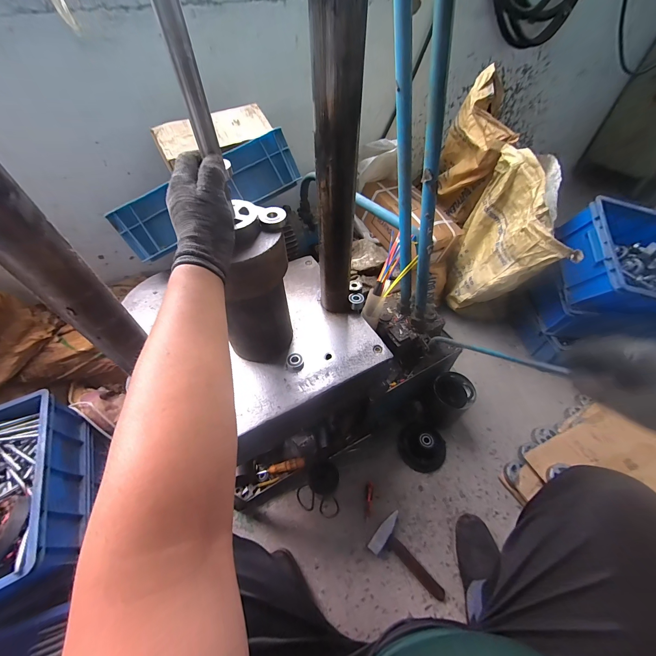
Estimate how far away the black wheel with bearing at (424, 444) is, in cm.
86.6
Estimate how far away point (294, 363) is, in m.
0.554
